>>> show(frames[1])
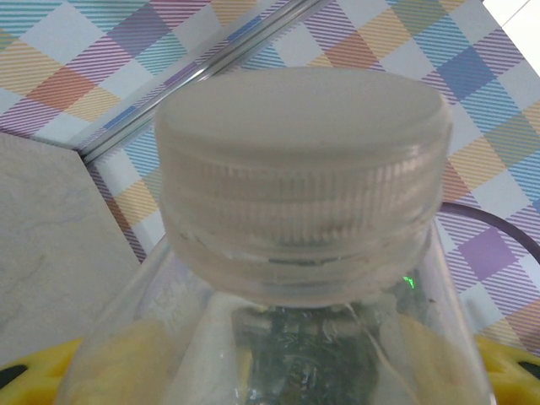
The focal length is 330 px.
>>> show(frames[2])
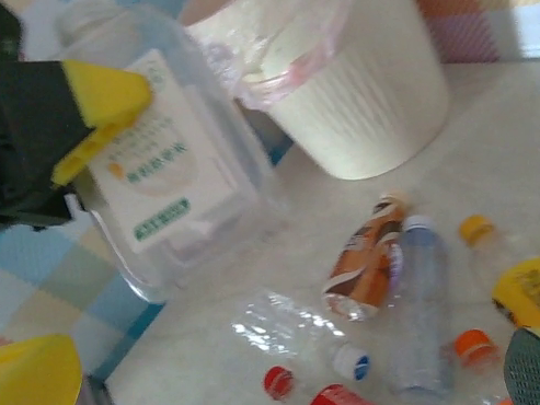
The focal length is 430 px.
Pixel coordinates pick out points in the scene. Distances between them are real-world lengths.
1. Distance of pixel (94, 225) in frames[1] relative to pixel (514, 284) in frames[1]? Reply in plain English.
Around 84.9 cm.
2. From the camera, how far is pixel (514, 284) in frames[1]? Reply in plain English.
About 65.4 cm.
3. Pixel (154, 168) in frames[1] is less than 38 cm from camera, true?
no
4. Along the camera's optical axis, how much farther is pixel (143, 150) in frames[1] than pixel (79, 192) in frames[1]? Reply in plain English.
It's 13.5 cm deeper.
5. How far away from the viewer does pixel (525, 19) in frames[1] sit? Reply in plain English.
Somewhere near 65.9 cm.
